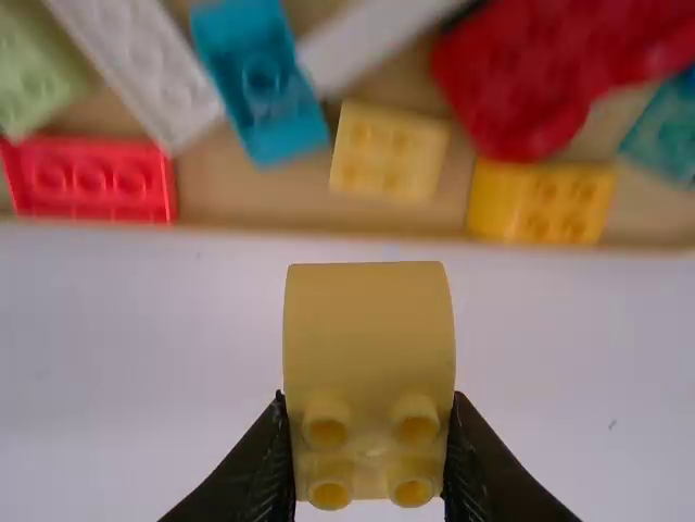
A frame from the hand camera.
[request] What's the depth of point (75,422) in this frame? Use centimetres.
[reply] About 24.3cm from the camera.
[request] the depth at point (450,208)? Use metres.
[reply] 0.200m.
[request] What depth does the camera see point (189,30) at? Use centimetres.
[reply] Estimated at 16.1cm.
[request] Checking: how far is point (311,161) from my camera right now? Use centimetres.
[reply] 18.8cm or so.
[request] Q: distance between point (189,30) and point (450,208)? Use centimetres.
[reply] Approximately 13.1cm.
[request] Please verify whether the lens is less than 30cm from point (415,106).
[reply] yes
